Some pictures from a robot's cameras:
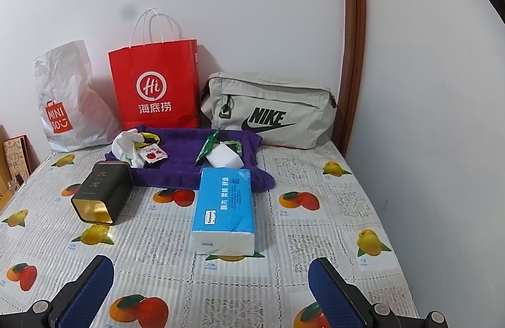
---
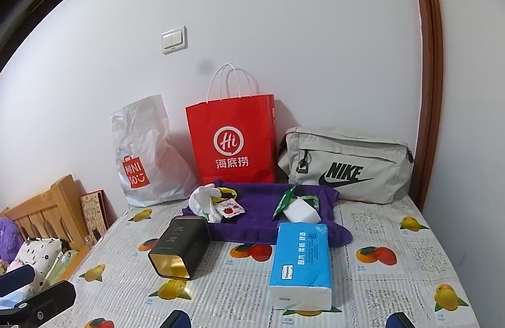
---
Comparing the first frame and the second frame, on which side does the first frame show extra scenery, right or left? right
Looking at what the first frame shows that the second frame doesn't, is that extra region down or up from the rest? down
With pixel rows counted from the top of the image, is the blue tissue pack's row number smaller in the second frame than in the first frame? no
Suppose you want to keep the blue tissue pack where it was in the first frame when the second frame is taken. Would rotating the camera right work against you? no
